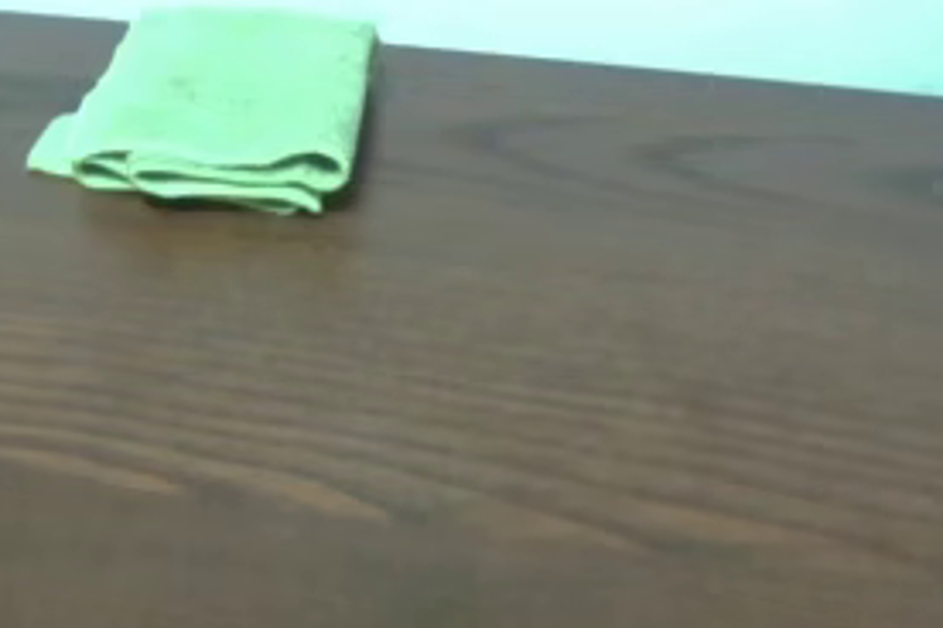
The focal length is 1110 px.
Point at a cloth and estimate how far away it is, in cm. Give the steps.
Location: (216, 117)
Edge pixels: (95, 90), (360, 122)
Apparent span = sqrt((360 - 95)**2 + (122 - 90)**2) = 267 px
Real span ~ 11.4 cm
Depth = focal length * real span / apparent span = 1110 * 11.4 / 267 = 47.4 cm
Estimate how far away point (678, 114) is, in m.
0.54
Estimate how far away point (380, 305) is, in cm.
40.9
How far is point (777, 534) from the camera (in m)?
0.33
